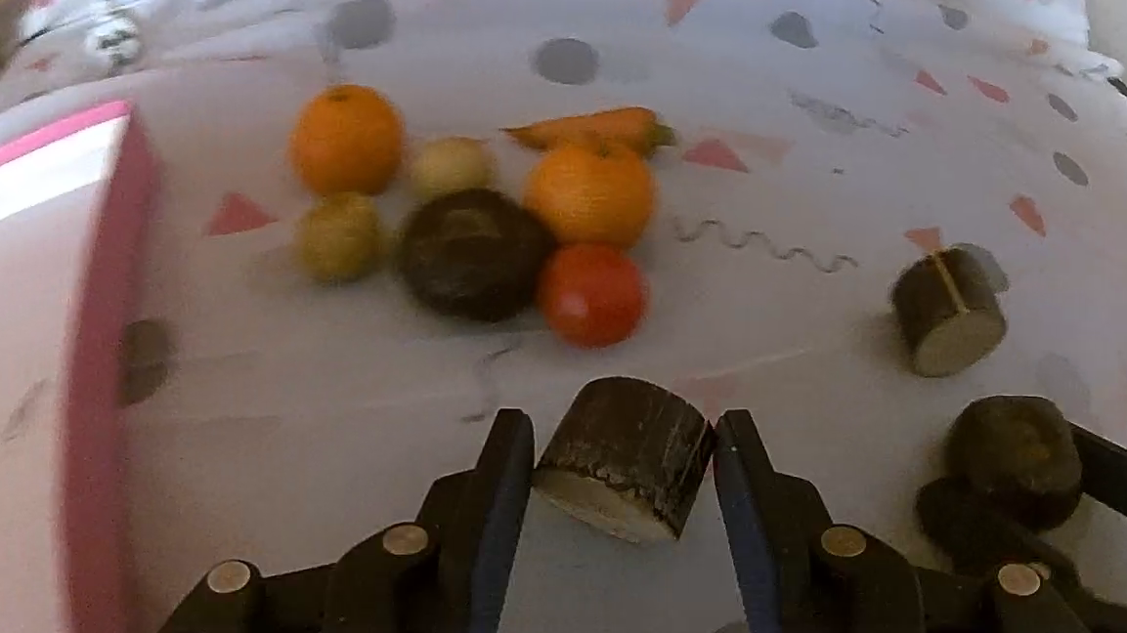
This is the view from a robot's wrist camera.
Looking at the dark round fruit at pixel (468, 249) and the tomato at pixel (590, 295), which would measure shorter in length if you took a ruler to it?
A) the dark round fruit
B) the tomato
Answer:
B
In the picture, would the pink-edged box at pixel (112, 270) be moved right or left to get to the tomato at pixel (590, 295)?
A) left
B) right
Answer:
B
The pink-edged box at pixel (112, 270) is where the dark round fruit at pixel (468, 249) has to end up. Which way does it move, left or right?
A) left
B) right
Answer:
A
